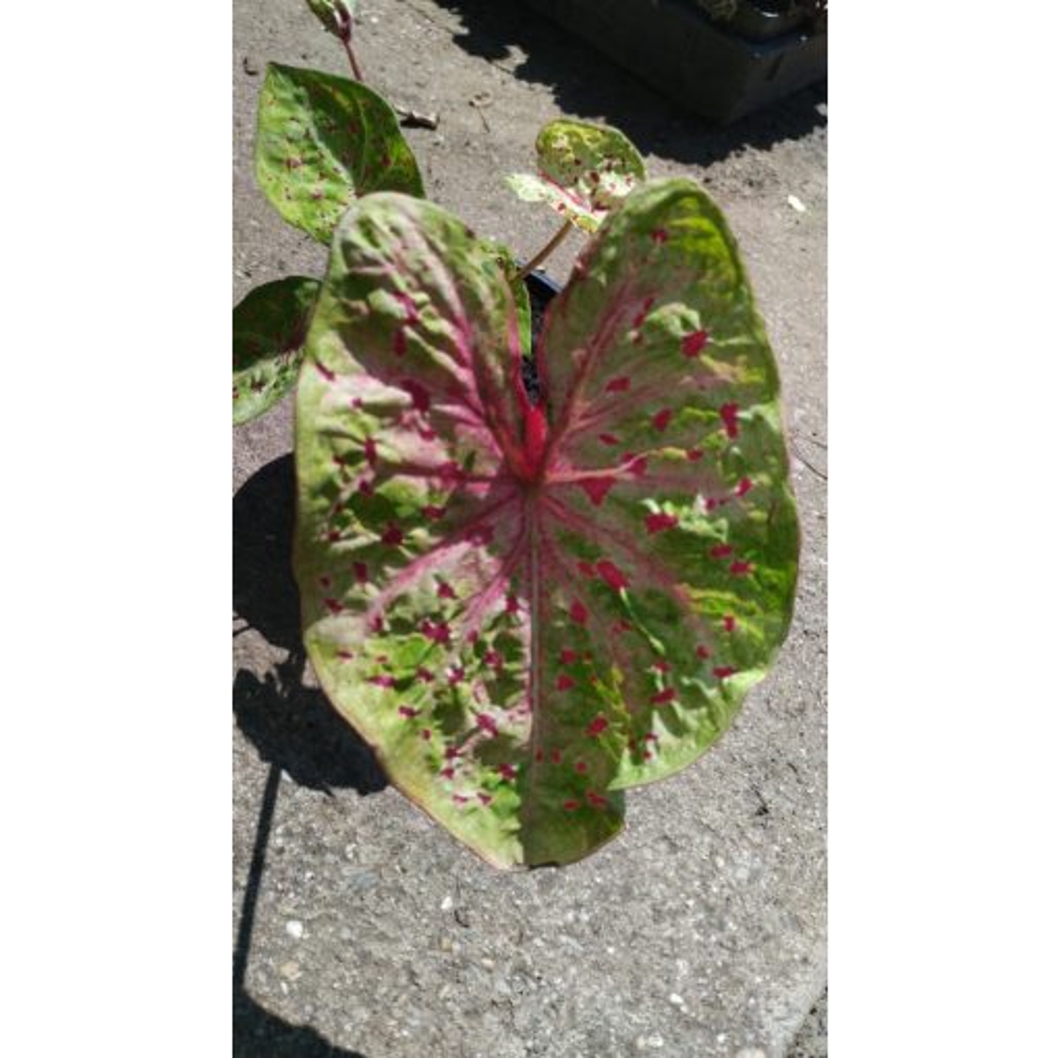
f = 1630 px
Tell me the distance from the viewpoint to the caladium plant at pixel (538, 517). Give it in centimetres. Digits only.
55.7
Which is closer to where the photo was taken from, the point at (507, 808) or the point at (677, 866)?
point at (507, 808)
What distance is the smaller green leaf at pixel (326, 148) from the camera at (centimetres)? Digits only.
63.5
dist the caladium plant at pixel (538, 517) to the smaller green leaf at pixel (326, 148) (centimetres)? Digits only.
18.3
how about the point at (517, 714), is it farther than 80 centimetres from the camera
no
